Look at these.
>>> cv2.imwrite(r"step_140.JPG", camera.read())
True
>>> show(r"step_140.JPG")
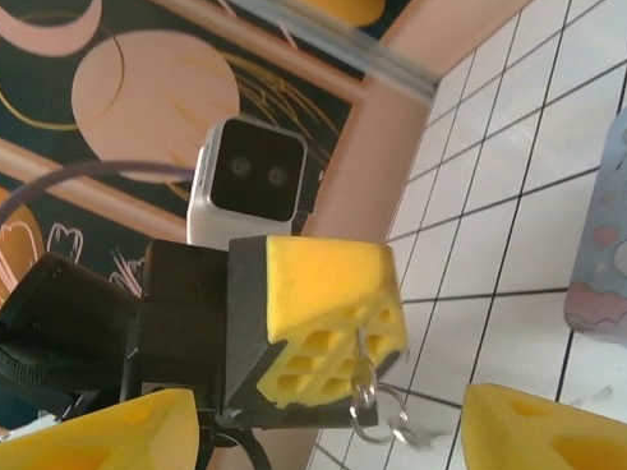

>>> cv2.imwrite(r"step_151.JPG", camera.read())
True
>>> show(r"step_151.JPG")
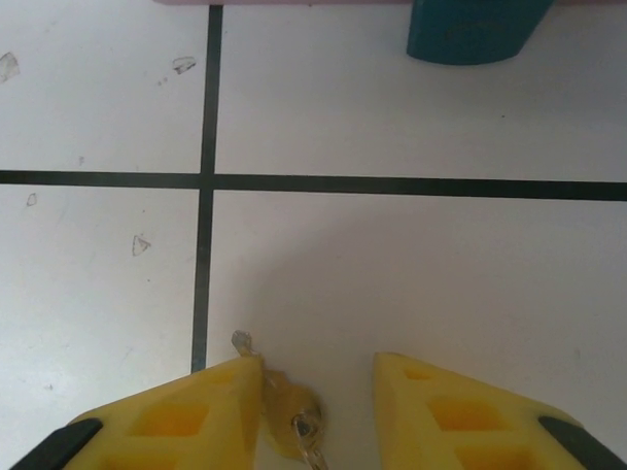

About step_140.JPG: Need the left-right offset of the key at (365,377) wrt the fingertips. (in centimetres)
Right 1.2 centimetres
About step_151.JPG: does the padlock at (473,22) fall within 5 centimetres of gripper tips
No
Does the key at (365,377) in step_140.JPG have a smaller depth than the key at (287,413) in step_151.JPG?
No
